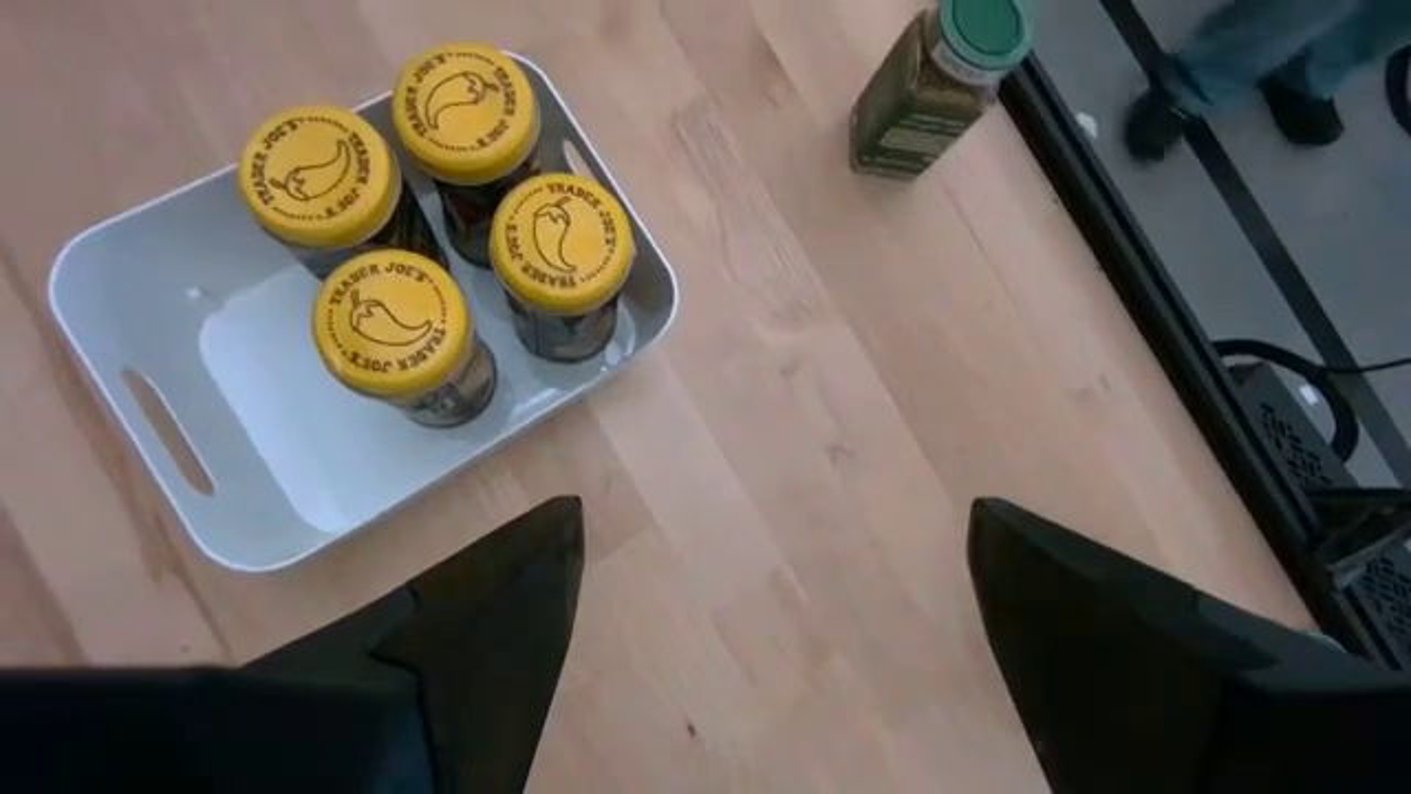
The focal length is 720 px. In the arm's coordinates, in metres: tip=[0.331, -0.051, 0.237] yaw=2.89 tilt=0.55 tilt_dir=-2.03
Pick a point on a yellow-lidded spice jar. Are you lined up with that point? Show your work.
Yellow-lidded spice jar: at (404, 351)
Spot straight below the gripper: (669, 528)
Offset right in the image ≈ -0.094 m
Offset up in the image ≈ 0.054 m
Image right, in the arm's axes = (cos(yaw), sin(yaw)) = (cos(2.89), sin(2.89)) = (-0.969, 0.249)
Image up, in the arm's axes = (-sin(yaw), cos(yaw)) = (-0.249, -0.969)
Move = offset right · image right + offset up · image up = -0.094 · (-0.969, 0.249) + 0.054 · (-0.249, -0.969) = (0.078, -0.076) m
Goal = tip + move = (0.331, -0.051) + (0.078, -0.076) = (0.409, -0.127) m
Distance to move = √(0.078² + (-0.076)²) = 0.109 m
Lined up (within 0.02 m)? 0.109 ≥ 0.02, so no
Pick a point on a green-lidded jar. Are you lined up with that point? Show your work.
Green-lidded jar: at (966, 40)
Spot straight below the gripper: (669, 528)
Offset right in the image ≈ 0.115 m
Offset up in the image ≈ 0.201 m
Image right, in the arm's axes = (cos(yaw), sin(yaw)) = (cos(2.89), sin(2.89)) = (-0.969, 0.249)
Image up, in the arm's axes = (-sin(yaw), cos(yaw)) = (-0.249, -0.969)
Move = offset right · image right + offset up · image up = 0.115 · (-0.969, 0.249) + 0.201 · (-0.249, -0.969) = (-0.161, -0.166) m
Goal = tip + move = (0.331, -0.051) + (-0.161, -0.166) = (0.170, -0.217) m
Distance to move = √((-0.161)² + (-0.166)²) = 0.231 m
Lined up (within 0.02 m)? 0.231 ≥ 0.02, so no
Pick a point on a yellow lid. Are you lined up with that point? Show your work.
Yellow lid: at (320, 177)
Spot straight below the gripper: (669, 528)
Offset right in the image ≈ -0.126 m
Offset up in the image ≈ 0.112 m
Image right, in the arm's axes = (cos(yaw), sin(yaw)) = (cos(2.89), sin(2.89)) = (-0.969, 0.249)
Image up, in the arm's axes = (-sin(yaw), cos(yaw)) = (-0.249, -0.969)
Move = offset right · image right + offset up · image up = -0.126 · (-0.969, 0.249) + 0.112 · (-0.249, -0.969) = (0.094, -0.140) m
Goal = tip + move = (0.331, -0.051) + (0.094, -0.140) = (0.425, -0.191) m
Distance to move = √(0.094² + (-0.140)²) = 0.169 m
Lined up (within 0.02 m)? 0.169 ≥ 0.02, so no
